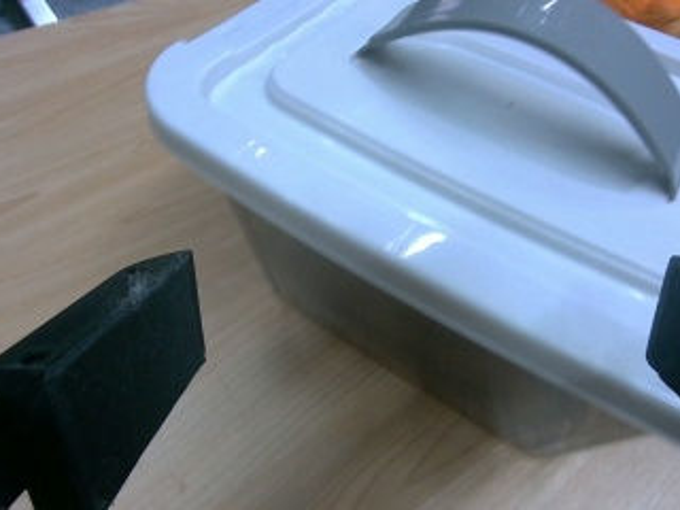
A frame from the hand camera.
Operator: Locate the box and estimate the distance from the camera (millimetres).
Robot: (x=483, y=192), 144 millimetres
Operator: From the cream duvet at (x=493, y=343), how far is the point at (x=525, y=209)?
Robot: This photo doesn't show any cream duvet.
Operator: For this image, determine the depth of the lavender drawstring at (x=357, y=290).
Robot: I don't see any lavender drawstring in this image.
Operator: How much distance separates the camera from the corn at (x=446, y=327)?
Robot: I'd need a view that shows the corn, and this one doesn't.
